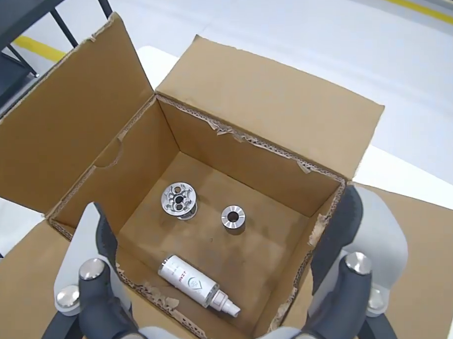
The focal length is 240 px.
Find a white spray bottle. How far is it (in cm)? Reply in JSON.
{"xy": [195, 286], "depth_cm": 35.2}
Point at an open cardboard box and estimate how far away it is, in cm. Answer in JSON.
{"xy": [257, 169], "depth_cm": 38.1}
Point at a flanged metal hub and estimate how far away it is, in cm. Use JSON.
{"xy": [178, 200], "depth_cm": 39.7}
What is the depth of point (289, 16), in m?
1.570
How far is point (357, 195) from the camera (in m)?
0.092
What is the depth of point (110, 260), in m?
0.088
